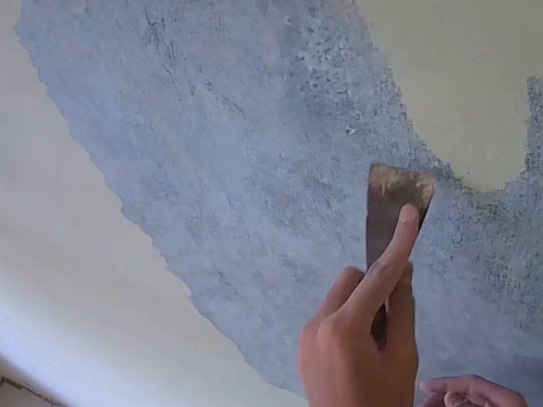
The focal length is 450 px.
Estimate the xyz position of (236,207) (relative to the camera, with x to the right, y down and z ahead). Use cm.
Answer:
(-3.3, 0.4, 43.2)

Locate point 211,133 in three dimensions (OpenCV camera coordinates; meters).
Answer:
(-0.052, -0.060, 0.384)

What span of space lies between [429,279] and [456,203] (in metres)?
0.09

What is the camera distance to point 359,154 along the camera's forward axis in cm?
33.6

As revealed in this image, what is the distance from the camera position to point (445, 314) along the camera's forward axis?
411 mm

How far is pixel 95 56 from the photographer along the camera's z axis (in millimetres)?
375

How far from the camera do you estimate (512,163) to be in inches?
11.10

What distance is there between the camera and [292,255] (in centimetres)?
44.5

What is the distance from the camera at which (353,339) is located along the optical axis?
26.1 cm

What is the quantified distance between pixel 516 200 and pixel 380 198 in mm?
103

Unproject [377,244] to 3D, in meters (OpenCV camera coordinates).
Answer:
(0.075, 0.029, 0.314)

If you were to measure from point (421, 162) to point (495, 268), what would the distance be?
121 mm

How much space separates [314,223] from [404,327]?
0.15 meters

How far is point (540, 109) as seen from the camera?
248mm

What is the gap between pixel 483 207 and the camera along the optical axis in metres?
0.32

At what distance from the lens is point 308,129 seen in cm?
34.2
